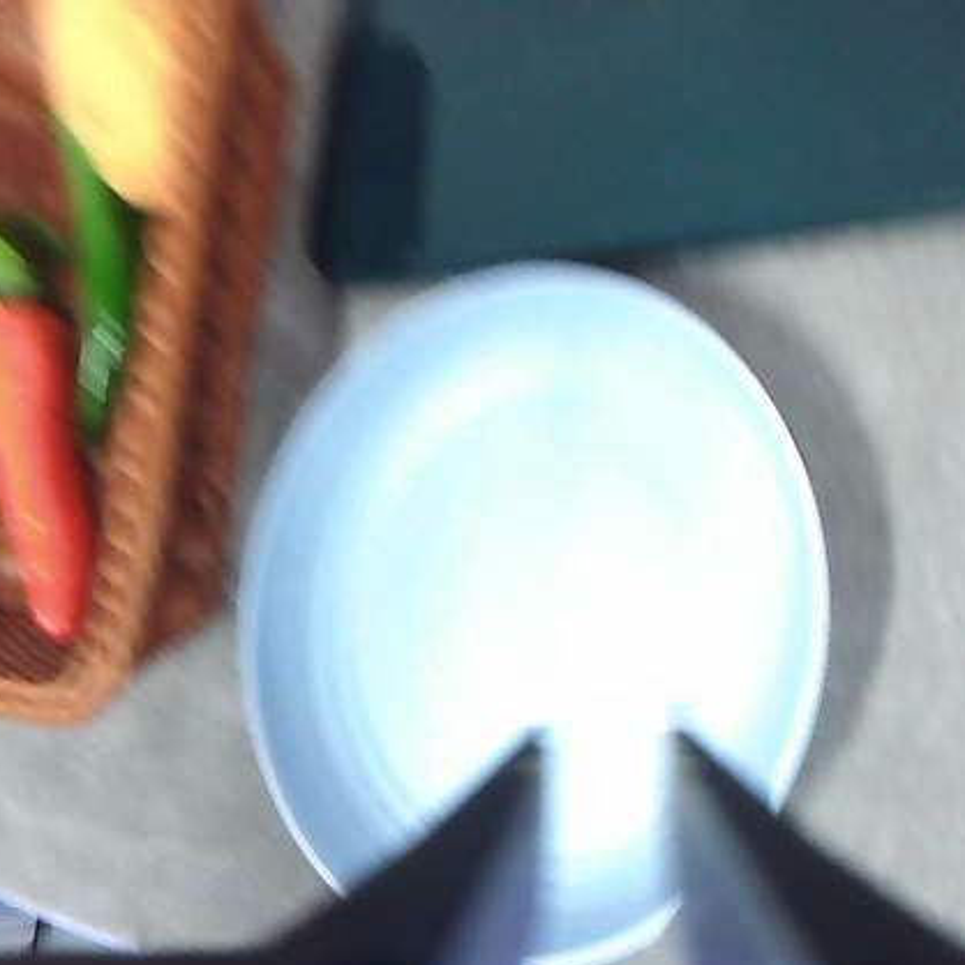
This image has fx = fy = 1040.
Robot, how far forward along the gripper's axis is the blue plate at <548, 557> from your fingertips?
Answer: 19.3 cm forward.
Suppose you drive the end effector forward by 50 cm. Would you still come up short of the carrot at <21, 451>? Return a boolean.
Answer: False
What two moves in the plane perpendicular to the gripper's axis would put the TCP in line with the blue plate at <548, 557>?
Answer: Go 1.9 cm to the left and 4.5 cm down.
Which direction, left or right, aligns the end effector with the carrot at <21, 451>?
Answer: Going by the photo, left.
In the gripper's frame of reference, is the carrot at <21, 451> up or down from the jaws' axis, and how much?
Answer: The up/down offset of the carrot at <21, 451> from the tool axis, in the gripper frame, is 3.4 cm down.
